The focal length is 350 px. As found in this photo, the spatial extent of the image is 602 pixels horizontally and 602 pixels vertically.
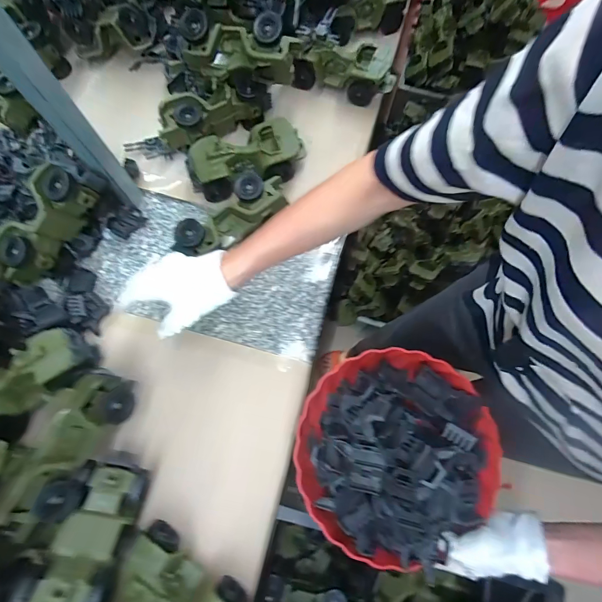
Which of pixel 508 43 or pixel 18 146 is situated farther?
pixel 508 43

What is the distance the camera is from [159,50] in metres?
0.654

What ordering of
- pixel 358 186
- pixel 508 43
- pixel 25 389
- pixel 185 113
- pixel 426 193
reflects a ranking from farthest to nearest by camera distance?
pixel 508 43, pixel 185 113, pixel 25 389, pixel 358 186, pixel 426 193

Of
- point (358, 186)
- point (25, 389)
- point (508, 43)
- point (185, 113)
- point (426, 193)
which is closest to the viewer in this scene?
point (426, 193)

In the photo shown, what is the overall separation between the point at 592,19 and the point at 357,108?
539 millimetres

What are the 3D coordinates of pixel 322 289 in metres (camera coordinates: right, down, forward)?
(0.035, -0.019, 0.571)

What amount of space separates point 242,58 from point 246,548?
729 mm

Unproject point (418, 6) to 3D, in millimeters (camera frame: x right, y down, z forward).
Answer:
(385, -964, 1134)

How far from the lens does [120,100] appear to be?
2.282ft

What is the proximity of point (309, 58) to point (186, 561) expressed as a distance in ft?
2.591

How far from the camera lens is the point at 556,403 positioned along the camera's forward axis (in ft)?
1.318

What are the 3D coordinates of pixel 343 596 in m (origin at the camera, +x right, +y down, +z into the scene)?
(0.075, 0.522, 0.616)

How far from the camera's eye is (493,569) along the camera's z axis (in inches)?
14.77

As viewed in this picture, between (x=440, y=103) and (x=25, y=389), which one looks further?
(x=440, y=103)

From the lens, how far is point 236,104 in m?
0.591

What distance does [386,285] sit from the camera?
1.013 meters

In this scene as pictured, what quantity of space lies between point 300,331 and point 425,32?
109.7 cm

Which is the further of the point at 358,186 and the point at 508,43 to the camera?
the point at 508,43

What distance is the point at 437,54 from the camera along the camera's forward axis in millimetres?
1058

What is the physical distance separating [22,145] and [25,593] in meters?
0.656

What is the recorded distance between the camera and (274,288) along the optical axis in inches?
22.43

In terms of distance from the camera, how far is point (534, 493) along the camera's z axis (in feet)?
3.524

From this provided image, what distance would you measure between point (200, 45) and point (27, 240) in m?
0.389
